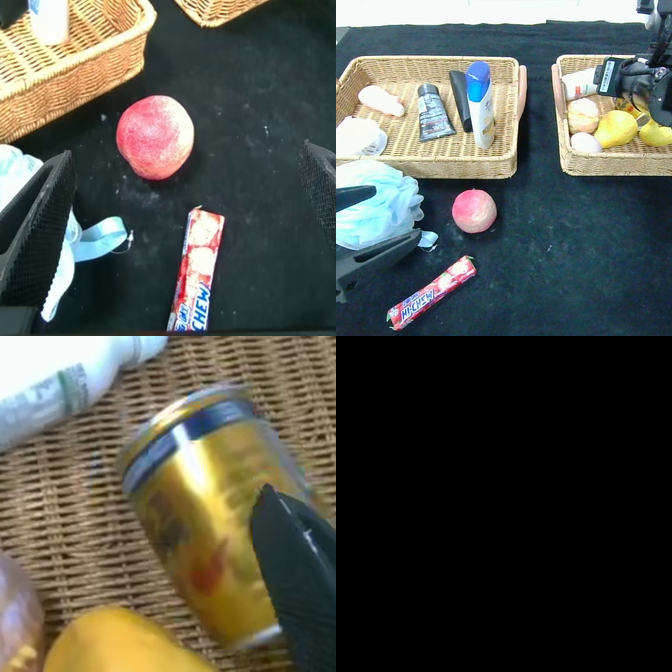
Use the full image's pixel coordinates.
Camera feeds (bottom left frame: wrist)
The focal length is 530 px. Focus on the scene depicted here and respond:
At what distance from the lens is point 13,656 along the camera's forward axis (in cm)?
18.9

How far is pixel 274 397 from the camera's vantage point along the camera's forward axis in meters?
0.311

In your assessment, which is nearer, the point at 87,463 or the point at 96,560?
the point at 96,560

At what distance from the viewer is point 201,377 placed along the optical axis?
30.9cm

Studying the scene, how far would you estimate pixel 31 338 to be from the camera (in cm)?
23.6

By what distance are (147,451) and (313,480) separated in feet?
0.356

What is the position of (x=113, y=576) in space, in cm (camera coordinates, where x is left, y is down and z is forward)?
(2.7, 3.5, 25.4)

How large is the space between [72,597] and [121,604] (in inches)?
0.91

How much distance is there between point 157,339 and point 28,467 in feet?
0.296

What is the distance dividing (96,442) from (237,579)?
117mm

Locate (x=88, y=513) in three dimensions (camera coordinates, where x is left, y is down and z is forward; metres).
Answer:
(0.040, 0.004, 0.265)

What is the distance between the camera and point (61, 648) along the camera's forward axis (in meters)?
0.193

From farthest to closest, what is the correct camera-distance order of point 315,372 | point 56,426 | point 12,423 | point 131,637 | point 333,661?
point 315,372 > point 56,426 > point 12,423 > point 131,637 > point 333,661

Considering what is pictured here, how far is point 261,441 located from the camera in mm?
220

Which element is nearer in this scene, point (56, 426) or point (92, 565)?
point (92, 565)

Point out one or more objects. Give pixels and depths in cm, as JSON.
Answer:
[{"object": "white bottle", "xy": [10, 379], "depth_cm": 23.0}, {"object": "gold can", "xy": [216, 534], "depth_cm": 20.8}]

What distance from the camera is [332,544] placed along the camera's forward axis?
0.364ft

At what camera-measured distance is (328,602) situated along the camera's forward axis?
101 millimetres
